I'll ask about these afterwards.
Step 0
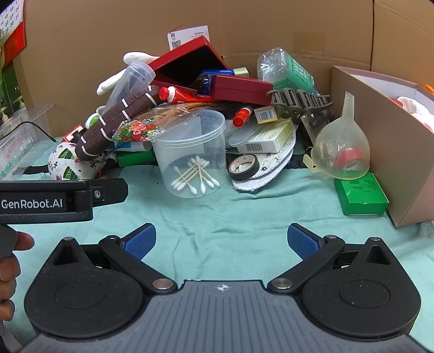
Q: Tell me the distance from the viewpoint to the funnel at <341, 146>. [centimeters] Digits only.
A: 20.9
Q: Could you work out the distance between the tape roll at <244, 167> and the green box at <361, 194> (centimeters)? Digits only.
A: 15.2
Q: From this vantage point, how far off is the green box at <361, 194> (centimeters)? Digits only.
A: 19.5
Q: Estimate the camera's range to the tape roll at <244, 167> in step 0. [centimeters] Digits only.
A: 26.2
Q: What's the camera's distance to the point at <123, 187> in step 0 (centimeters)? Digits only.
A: 14.7
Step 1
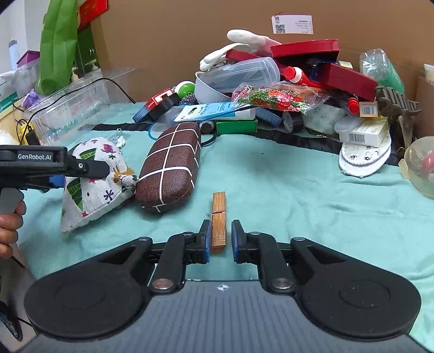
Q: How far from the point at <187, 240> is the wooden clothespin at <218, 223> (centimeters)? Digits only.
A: 6.9
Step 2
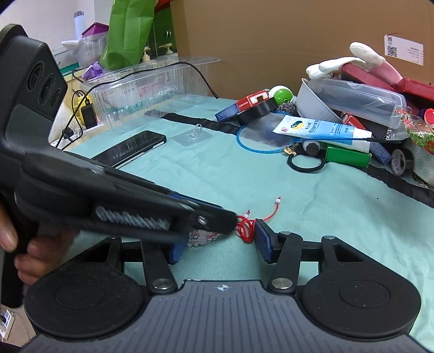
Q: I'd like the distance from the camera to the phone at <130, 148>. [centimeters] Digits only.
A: 31.5
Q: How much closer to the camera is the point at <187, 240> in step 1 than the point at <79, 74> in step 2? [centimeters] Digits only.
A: 49.0
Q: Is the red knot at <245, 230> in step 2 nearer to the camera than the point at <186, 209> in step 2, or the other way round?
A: point at <186, 209> in step 2
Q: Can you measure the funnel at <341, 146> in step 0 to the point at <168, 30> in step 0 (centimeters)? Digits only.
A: 36.6
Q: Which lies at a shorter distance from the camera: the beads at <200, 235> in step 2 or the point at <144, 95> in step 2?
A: beads at <200, 235> in step 2
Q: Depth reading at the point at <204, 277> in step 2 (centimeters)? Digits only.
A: 13.6
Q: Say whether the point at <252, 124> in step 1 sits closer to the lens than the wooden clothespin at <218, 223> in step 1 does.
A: no
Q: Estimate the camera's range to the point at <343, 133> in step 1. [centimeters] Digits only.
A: 25.7
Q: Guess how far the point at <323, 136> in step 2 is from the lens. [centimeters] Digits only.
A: 23.3
